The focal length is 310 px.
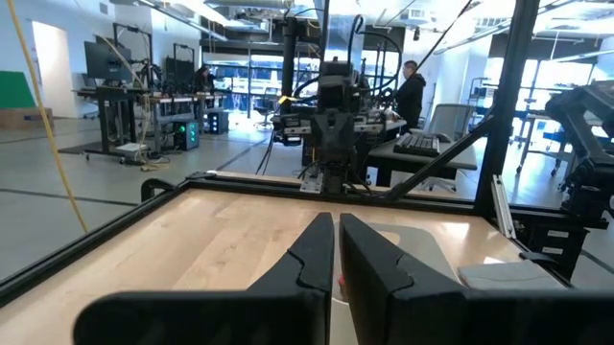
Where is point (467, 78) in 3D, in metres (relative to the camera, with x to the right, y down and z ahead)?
(2.298, -1.418, 4.481)

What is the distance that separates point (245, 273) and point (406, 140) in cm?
95.8

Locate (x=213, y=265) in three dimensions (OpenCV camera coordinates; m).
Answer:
(-0.142, 0.134, 0.458)

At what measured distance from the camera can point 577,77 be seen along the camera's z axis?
433.4cm

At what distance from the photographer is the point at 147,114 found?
4.048 meters

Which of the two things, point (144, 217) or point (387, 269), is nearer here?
point (387, 269)

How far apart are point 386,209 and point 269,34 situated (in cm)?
498.5

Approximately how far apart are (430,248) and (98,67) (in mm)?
4414

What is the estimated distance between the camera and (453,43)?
14.840 ft

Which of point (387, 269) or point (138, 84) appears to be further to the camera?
point (138, 84)

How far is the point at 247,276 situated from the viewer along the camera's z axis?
440 mm

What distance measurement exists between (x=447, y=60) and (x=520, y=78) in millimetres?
4576

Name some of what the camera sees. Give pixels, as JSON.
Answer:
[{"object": "person", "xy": [411, 93]}]

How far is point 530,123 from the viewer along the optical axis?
4197mm

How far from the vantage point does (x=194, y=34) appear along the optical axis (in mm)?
5122

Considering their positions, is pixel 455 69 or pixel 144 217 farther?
pixel 455 69

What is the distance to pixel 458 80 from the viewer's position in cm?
455.7

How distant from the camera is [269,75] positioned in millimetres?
5077
